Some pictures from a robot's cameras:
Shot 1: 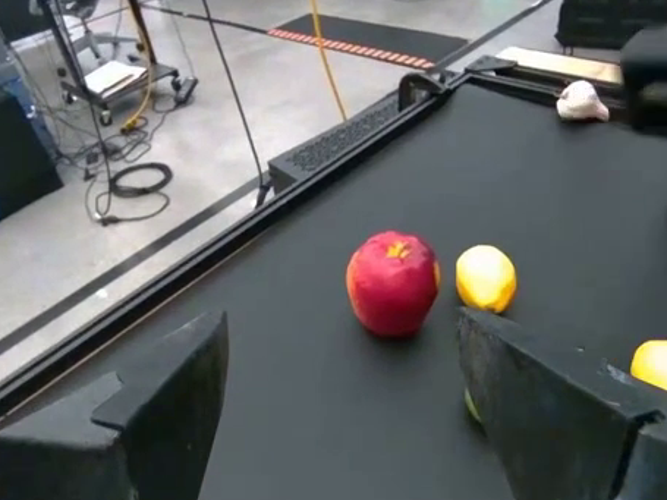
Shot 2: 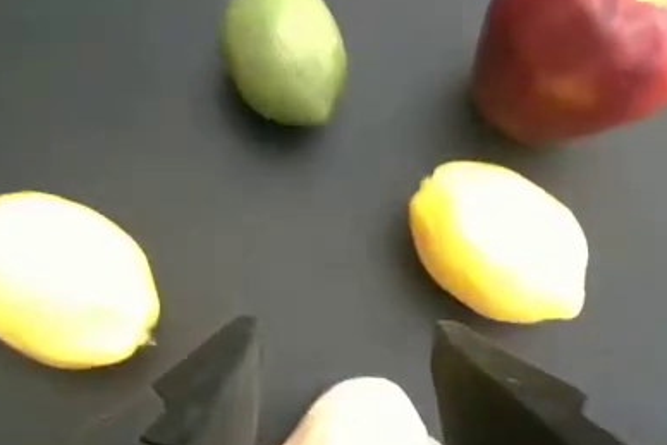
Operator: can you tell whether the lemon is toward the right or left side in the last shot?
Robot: right
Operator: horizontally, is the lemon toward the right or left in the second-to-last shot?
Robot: right
